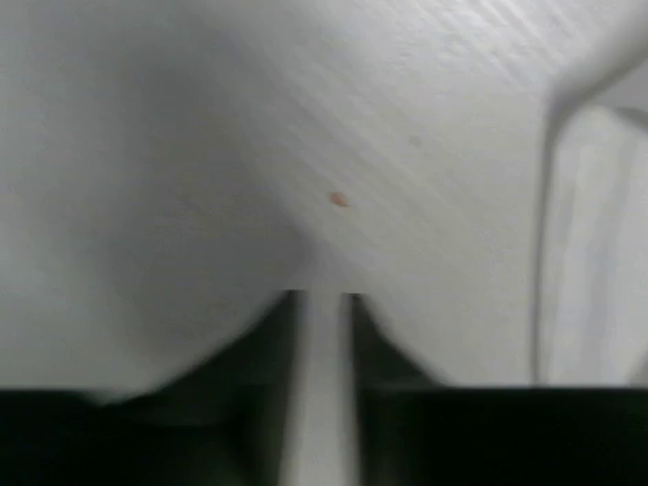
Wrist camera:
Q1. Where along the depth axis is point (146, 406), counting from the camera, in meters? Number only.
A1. 0.073

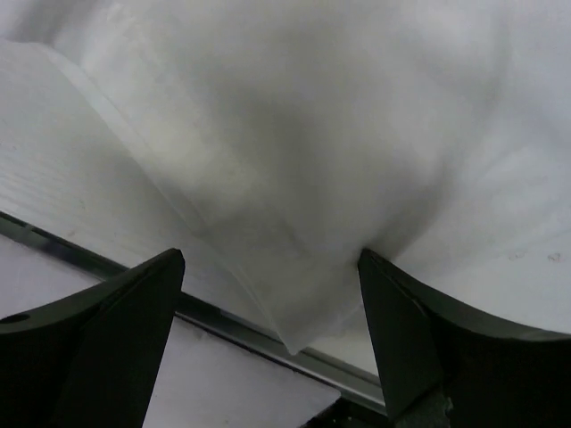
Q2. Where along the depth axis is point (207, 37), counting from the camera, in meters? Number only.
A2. 0.105

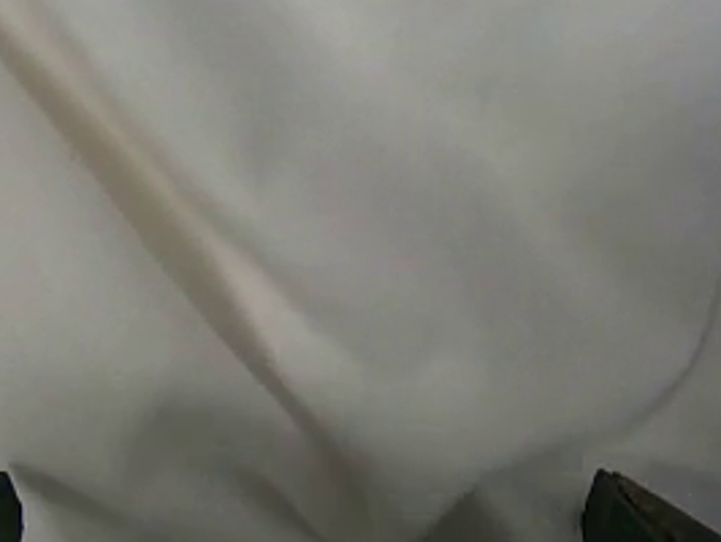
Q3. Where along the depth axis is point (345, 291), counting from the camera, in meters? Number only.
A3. 0.160

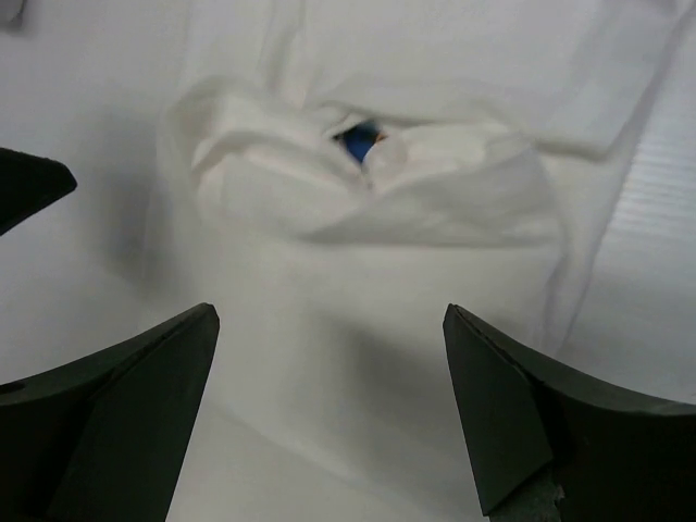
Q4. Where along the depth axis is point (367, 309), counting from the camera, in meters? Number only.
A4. 0.247

